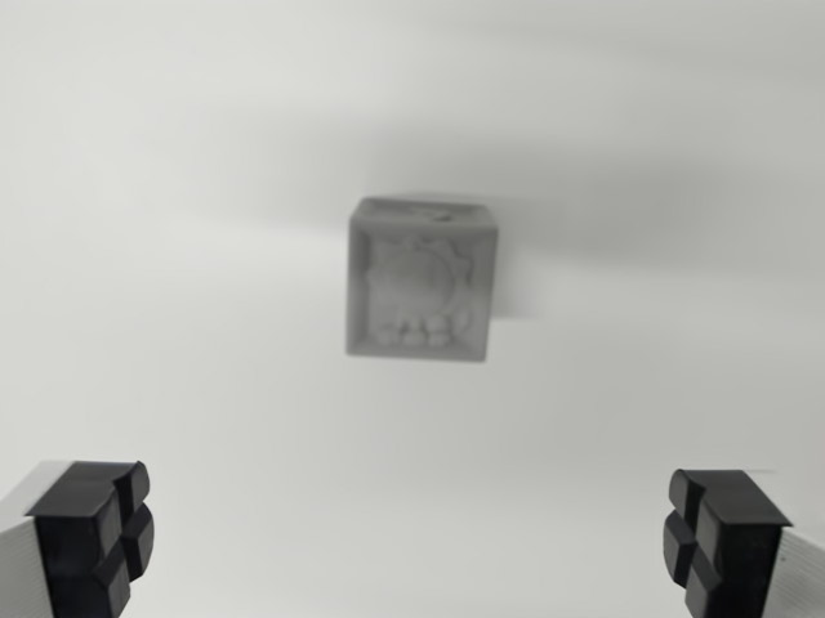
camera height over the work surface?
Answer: Approx. 11.2 inches
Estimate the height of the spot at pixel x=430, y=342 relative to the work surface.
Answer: Approx. 2.0 inches
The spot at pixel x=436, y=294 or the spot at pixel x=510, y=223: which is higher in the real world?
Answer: The spot at pixel x=436, y=294
